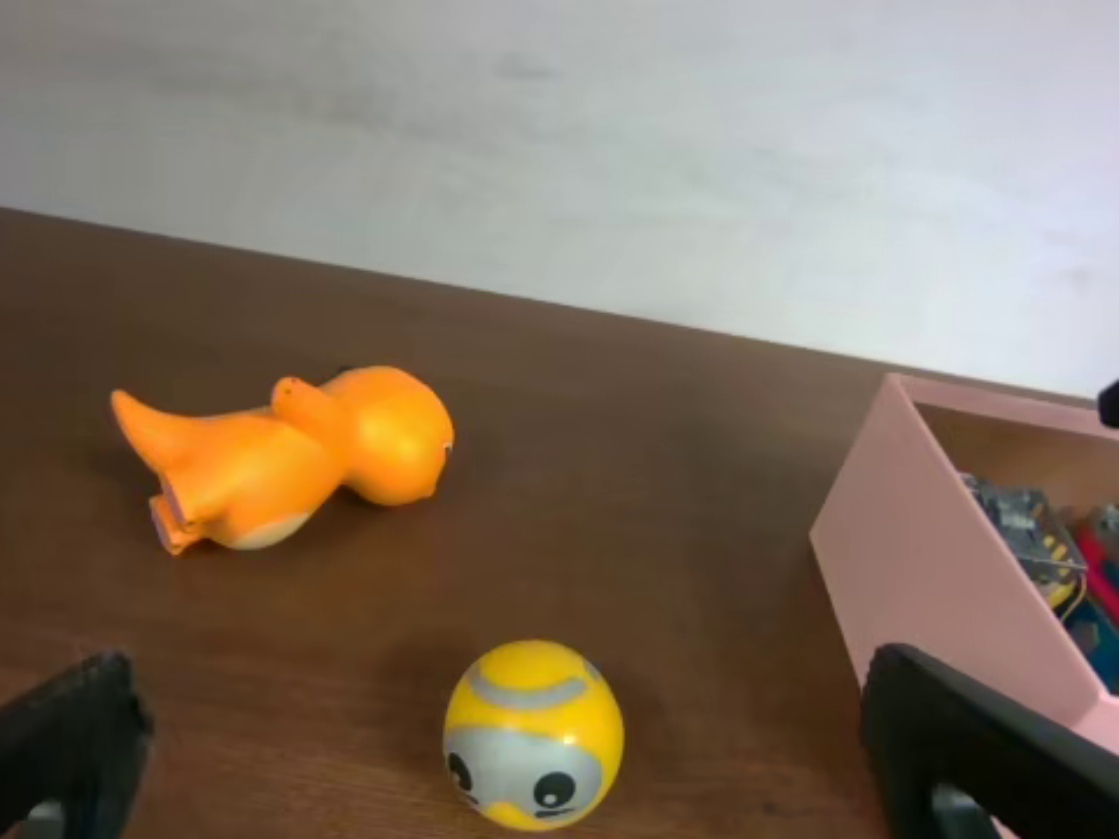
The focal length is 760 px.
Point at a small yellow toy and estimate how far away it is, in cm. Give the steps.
Pixel: (532, 711)
Edges: (444, 736), (623, 736)
Apparent size = 623 - 444 = 179 px
Actual size: about 5.6 cm
Distance = focal length * actual size / apparent size = 760 * 5.6 / 179 = 23.8 cm
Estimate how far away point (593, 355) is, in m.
0.556
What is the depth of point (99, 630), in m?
0.289
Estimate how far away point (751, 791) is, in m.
0.274
